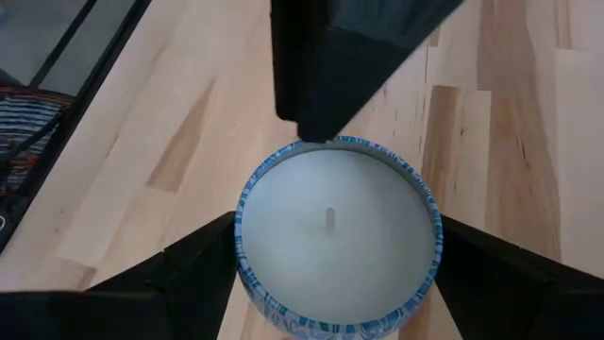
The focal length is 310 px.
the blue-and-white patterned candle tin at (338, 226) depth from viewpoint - 3.9 inches
